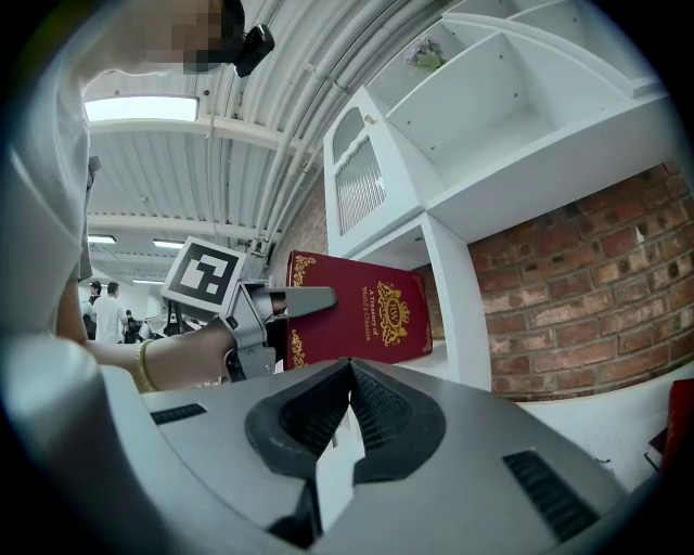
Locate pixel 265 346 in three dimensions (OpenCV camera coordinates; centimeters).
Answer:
(-8.7, 7.0, 15.1)

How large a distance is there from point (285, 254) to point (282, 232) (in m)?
0.487

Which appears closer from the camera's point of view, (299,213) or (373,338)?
(373,338)

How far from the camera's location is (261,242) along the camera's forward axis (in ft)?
8.659

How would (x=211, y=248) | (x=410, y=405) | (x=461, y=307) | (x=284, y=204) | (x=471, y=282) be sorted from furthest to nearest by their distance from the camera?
(x=284, y=204)
(x=471, y=282)
(x=461, y=307)
(x=211, y=248)
(x=410, y=405)

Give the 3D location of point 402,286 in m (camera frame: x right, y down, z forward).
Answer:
(0.099, 0.016, 0.295)

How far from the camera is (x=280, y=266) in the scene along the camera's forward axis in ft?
8.350

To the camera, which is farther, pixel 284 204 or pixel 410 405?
pixel 284 204

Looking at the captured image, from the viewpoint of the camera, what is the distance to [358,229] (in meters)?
0.369

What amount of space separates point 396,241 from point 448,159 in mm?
395

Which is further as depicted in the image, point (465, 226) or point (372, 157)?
point (372, 157)

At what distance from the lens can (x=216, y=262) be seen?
0.411 feet

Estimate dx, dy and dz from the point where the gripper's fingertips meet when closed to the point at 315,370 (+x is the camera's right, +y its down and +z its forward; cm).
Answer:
(-1.3, 0.0, -2.0)

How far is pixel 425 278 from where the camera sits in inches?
21.36

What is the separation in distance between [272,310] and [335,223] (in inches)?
14.06

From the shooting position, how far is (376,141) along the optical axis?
32.9 centimetres

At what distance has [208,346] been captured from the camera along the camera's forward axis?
121 millimetres

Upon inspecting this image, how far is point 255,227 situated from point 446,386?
3.405 meters

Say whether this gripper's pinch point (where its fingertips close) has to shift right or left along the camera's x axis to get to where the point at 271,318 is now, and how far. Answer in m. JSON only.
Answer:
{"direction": "left", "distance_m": 0.073}

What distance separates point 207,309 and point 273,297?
6.6 cm

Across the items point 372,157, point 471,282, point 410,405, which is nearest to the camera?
point 410,405

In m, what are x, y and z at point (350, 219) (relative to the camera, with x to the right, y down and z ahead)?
(0.003, -0.152, 0.409)

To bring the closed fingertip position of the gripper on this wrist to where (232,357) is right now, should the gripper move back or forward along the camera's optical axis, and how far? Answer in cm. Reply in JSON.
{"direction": "forward", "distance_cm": 2.4}

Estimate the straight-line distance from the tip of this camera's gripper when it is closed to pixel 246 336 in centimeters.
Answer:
8.6

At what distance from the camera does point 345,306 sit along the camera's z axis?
0.226 meters

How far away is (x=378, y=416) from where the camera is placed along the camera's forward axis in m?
0.072

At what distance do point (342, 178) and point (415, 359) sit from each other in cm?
52.9
